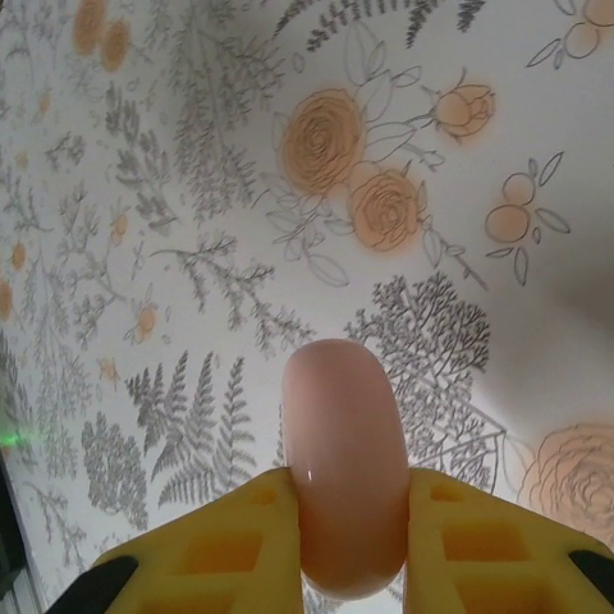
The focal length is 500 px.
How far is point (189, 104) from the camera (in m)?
0.237
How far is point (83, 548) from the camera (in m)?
0.280
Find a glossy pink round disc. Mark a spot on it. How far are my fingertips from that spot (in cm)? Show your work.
Where the fingertips would meet: at (351, 496), depth ≈ 9.3 cm
Glossy pink round disc: at (344, 448), depth ≈ 8.1 cm
Forward = object depth − fingertip depth = 8.1 − 9.3 = -1.2 cm
Right of the fingertips ≈ -0.1 cm
Down from the fingertips ≈ -1.3 cm
Total distance = √(forward² + right² + down²) = √((-1.2)² + (-0.1)² + (-1.3)²) = 1.8 cm
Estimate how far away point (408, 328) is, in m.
0.162
